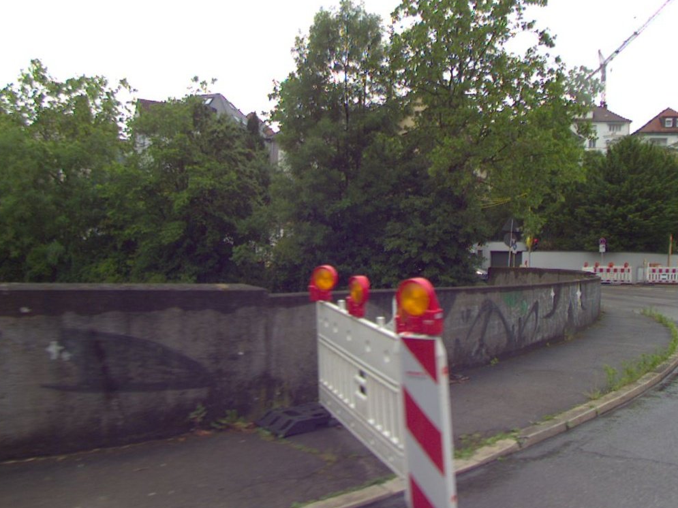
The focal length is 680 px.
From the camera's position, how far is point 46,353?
187 inches

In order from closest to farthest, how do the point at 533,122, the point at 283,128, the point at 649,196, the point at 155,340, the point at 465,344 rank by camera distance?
the point at 155,340 → the point at 465,344 → the point at 533,122 → the point at 283,128 → the point at 649,196

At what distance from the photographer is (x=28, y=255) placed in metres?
41.0

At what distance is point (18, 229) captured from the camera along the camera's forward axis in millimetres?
43160

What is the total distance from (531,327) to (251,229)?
30037 millimetres

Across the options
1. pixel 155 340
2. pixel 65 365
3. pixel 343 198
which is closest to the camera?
pixel 65 365

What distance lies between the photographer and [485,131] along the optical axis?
31.9 metres

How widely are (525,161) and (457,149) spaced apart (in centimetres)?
430

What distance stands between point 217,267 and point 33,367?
3613 centimetres

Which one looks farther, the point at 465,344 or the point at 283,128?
the point at 283,128

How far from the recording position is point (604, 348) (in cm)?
1088

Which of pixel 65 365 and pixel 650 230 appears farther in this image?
pixel 650 230

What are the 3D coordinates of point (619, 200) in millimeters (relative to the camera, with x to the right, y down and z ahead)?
(18145, -3343, 44824)

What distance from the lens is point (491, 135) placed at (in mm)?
28631

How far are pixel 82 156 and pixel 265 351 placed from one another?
38589 mm

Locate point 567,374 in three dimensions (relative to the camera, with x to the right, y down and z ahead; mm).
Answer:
(2809, 1437, 8476)

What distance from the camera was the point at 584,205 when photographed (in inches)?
1798

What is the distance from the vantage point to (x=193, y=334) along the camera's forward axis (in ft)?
17.7

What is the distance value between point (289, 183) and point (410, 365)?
24566 millimetres

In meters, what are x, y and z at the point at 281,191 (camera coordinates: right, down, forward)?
(-2.65, -2.77, 31.06)

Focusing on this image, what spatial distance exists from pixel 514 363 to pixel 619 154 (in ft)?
132

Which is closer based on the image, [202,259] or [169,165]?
[169,165]

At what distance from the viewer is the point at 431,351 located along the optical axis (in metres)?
7.78
